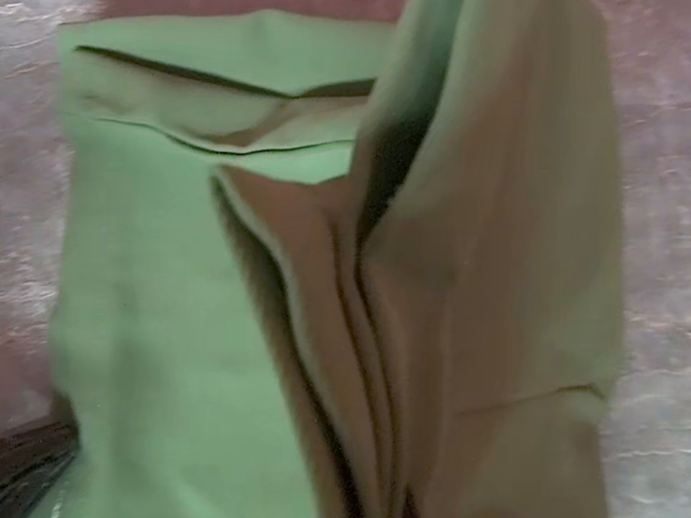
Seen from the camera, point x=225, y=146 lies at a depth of 26.2 cm.
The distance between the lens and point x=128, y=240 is 27.8 cm.
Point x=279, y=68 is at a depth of 26.3 cm.
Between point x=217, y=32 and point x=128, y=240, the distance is 9.6 cm.
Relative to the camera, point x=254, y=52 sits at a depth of 26.4 cm.
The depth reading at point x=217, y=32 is 26.7 cm.
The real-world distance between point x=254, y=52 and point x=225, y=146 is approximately 4.2 cm.
